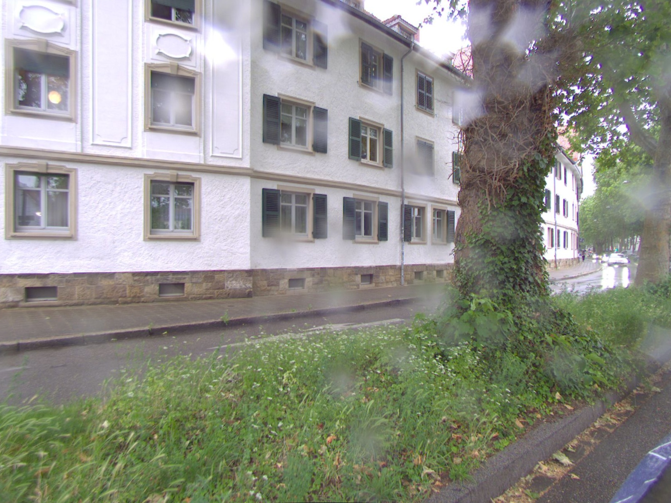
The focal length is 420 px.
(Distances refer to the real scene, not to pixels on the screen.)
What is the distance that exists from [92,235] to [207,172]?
3.50 meters

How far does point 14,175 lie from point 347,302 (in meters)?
9.18

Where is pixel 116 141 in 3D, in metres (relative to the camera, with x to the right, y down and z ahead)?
(-5.96, -2.88, 11.20)

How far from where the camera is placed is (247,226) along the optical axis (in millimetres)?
12741

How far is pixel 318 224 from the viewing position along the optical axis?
14540 mm

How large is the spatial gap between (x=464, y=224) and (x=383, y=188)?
1189cm

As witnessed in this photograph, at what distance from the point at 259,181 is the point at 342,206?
3.43 metres

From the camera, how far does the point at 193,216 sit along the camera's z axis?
482 inches

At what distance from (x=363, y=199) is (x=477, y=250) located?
1167 cm

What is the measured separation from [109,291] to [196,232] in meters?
2.73

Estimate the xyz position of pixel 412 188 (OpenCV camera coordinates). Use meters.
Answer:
(3.34, -2.64, 18.30)

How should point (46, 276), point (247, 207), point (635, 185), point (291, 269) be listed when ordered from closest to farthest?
1. point (46, 276)
2. point (247, 207)
3. point (291, 269)
4. point (635, 185)

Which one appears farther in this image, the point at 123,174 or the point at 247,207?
the point at 247,207

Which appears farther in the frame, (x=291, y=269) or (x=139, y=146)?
(x=291, y=269)

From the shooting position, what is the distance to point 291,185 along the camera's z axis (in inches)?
549

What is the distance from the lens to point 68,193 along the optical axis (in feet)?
35.6

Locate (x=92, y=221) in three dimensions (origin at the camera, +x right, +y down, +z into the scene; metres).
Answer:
(-6.48, -0.76, 10.98)

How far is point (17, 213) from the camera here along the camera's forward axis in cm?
1048

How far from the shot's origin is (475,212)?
499 cm

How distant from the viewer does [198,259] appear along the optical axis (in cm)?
1215

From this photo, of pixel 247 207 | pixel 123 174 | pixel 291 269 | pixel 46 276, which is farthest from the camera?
pixel 291 269

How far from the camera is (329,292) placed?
47.2 feet

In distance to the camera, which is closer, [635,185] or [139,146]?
[139,146]
